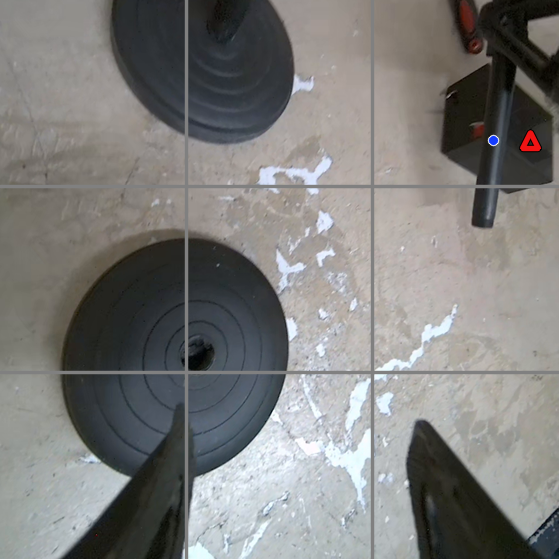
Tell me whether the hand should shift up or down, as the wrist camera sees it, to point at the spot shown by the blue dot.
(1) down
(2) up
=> 2
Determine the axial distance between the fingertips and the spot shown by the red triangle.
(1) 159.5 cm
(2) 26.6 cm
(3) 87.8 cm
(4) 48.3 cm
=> 2
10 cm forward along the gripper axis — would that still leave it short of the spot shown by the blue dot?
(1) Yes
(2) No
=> 1
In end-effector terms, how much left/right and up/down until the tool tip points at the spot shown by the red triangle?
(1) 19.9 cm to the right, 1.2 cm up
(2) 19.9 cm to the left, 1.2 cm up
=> 1
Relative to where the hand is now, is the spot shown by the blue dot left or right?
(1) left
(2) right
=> 2
